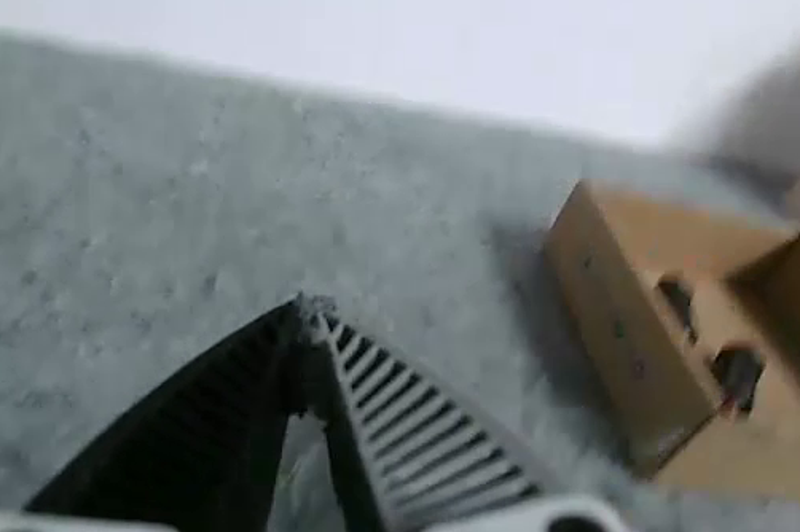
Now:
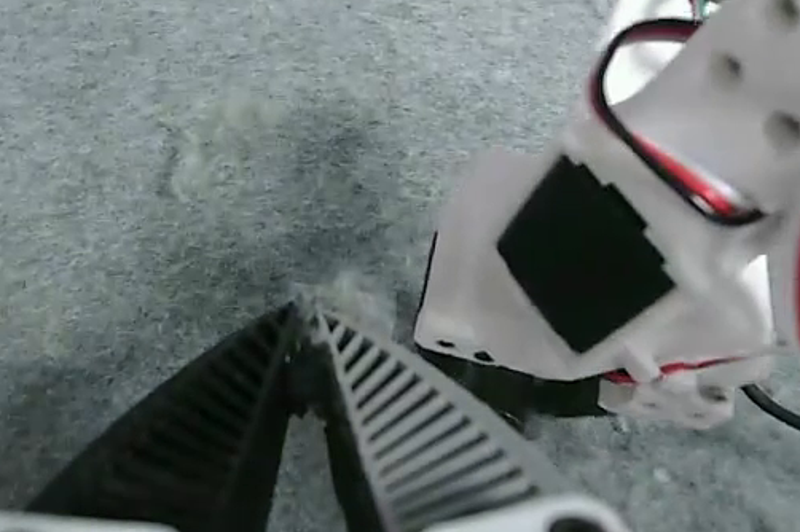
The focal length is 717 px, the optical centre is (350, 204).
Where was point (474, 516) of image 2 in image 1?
on the gripper
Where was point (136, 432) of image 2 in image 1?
on the gripper
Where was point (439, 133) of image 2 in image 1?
[129, 221]
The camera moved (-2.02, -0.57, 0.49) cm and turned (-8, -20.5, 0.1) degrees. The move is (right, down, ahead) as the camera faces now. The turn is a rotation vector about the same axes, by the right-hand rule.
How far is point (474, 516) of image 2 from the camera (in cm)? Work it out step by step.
Same point in image 1: it moves with the camera, so can't triangulate
Depth by eye ~ 8.0 cm
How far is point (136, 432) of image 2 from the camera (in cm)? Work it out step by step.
Same point in image 1: it moves with the camera, so can't triangulate
Depth by eye ~ 9.5 cm
